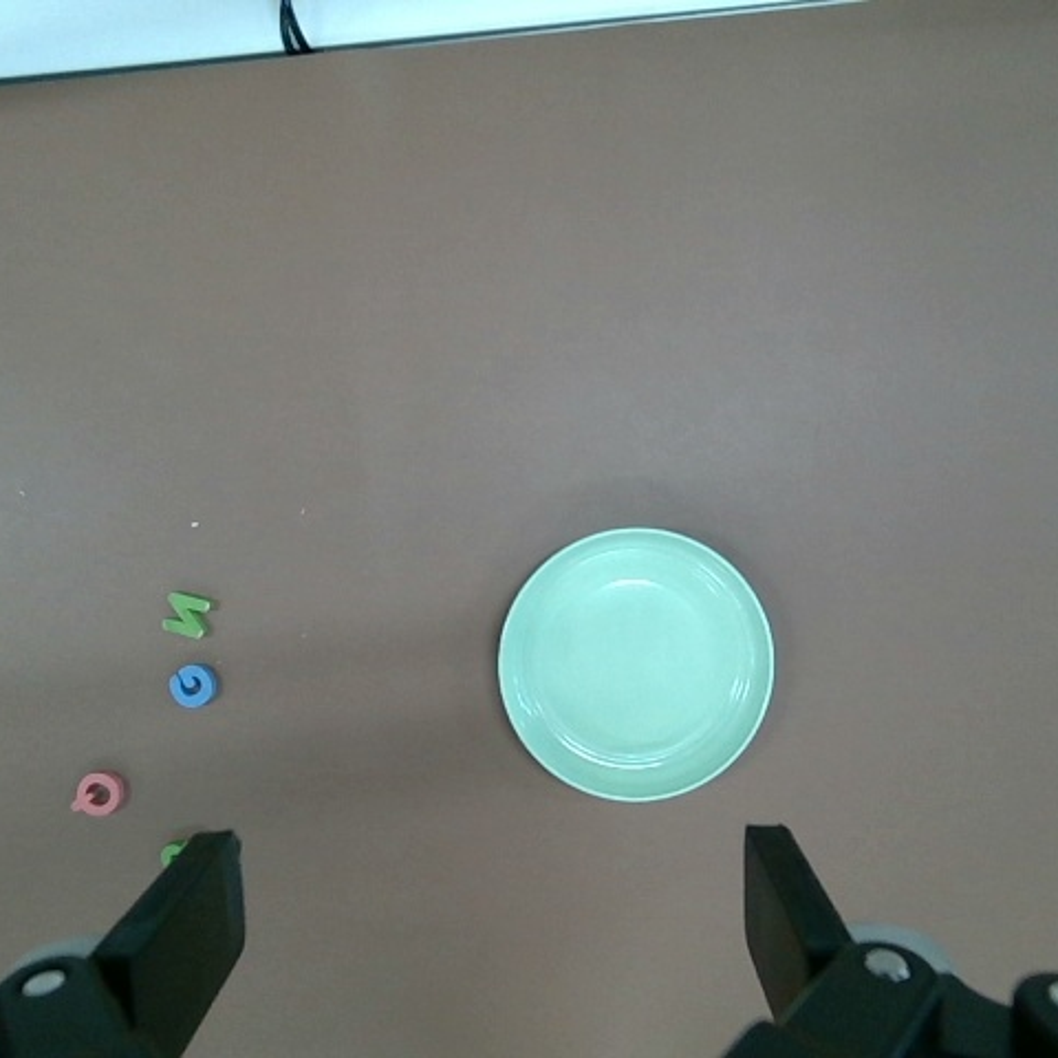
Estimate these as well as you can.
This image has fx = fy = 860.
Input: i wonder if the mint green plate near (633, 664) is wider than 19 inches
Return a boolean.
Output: false
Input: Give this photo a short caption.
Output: Plate and colourful letters on a plain surface
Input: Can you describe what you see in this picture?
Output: A mint green plate sits on a brownish-grey surface with a few small colourful letters to its left, and two black gripper fingers show at the bottom.
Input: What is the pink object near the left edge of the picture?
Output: A letter Q
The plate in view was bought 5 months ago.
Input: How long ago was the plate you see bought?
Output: 5 months ago
